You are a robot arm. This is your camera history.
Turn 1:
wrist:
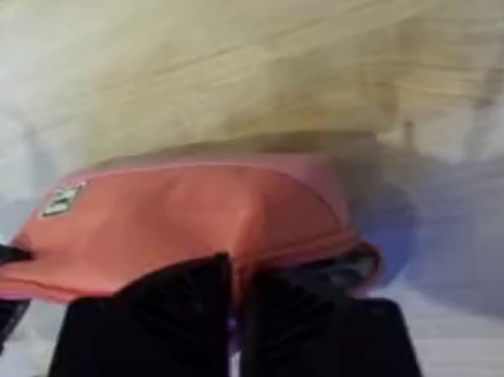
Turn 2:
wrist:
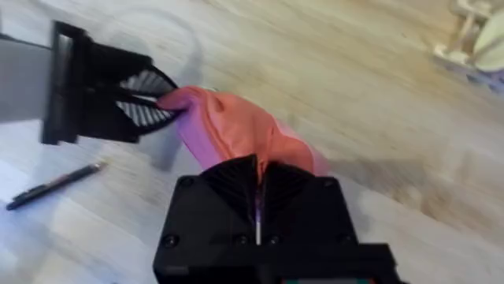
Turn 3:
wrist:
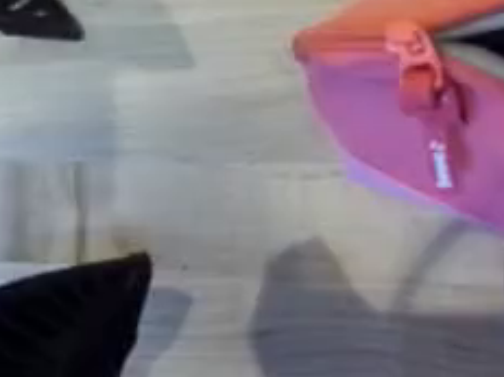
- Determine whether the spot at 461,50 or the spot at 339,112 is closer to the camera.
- The spot at 461,50, I think.
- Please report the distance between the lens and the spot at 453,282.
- Approximately 29.8 centimeters.
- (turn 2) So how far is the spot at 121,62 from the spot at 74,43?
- Approximately 4.2 centimeters.
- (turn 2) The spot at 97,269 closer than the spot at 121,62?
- no
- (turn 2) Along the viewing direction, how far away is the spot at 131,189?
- Depth: 37.4 centimeters.
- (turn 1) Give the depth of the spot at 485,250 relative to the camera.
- Around 26.6 centimeters.
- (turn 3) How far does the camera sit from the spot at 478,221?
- The depth is 27.6 centimeters.
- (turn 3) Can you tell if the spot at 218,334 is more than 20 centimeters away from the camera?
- yes
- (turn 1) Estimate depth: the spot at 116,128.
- 36.6 centimeters from the camera.
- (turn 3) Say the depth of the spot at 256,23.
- Roughly 33.8 centimeters.
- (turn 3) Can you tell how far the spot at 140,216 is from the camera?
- About 34.9 centimeters from the camera.
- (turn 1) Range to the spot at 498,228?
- Around 26.2 centimeters.
